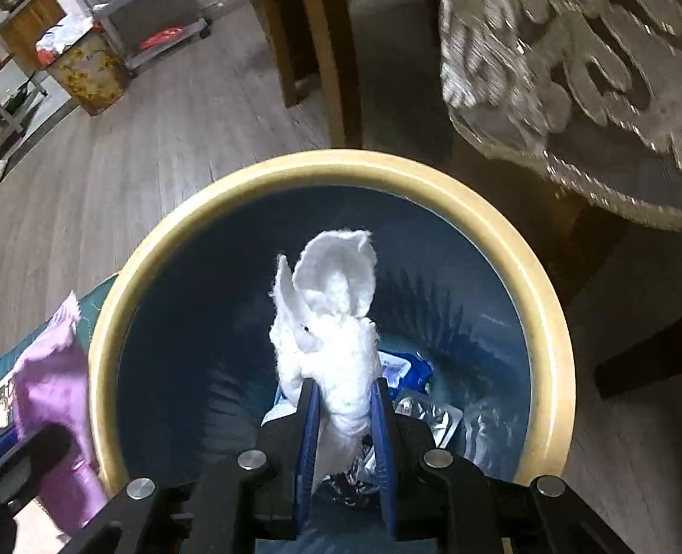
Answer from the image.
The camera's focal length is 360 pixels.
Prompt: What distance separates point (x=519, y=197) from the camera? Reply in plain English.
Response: In this image, the depth of point (x=519, y=197) is roughly 6.7 inches.

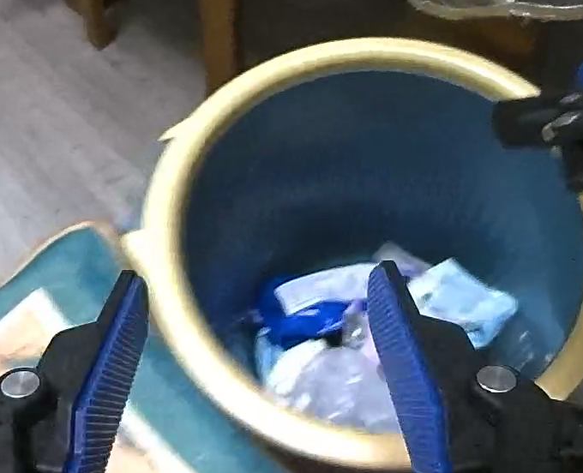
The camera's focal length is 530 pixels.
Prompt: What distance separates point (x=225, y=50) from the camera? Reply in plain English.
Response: In this image, the depth of point (x=225, y=50) is roughly 20.6 inches.

